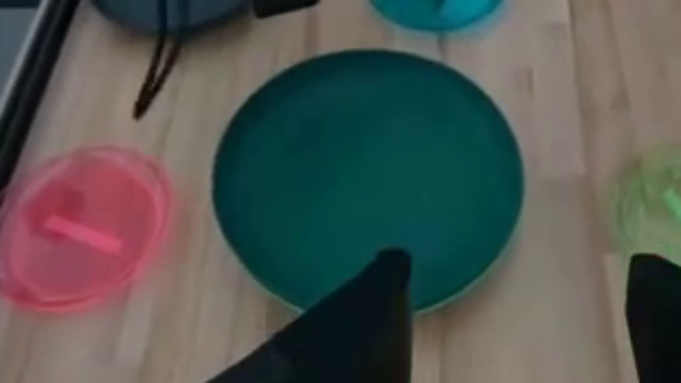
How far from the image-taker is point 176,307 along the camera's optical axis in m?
0.606

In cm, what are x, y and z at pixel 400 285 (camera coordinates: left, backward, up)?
(-0.8, -9.4, -1.2)

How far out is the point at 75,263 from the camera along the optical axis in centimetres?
64.1

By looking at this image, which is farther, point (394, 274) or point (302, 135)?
point (302, 135)

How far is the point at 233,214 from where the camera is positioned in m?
0.609

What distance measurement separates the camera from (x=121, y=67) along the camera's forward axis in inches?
30.00

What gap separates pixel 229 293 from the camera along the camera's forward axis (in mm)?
608

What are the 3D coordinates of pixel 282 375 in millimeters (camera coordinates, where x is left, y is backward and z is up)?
(5, -70, -17)

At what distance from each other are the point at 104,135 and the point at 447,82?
0.328 m

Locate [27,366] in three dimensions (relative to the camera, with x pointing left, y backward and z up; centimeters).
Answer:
(23.5, -59.7, -13.3)

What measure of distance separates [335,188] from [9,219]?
0.283m

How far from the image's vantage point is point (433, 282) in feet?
1.871

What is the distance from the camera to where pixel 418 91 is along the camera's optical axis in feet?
2.129

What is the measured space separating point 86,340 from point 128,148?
18.5cm

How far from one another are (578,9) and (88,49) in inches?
20.29

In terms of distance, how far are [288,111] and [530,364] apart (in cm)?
30.5

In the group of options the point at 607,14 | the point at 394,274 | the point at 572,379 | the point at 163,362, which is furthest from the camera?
the point at 607,14

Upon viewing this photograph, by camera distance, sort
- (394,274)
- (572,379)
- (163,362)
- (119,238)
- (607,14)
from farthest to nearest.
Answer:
(607,14) → (119,238) → (163,362) → (572,379) → (394,274)

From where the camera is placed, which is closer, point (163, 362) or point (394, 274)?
point (394, 274)

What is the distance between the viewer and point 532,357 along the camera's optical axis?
0.542 meters

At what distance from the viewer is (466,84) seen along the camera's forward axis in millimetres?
626

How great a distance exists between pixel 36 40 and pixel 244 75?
0.220 metres
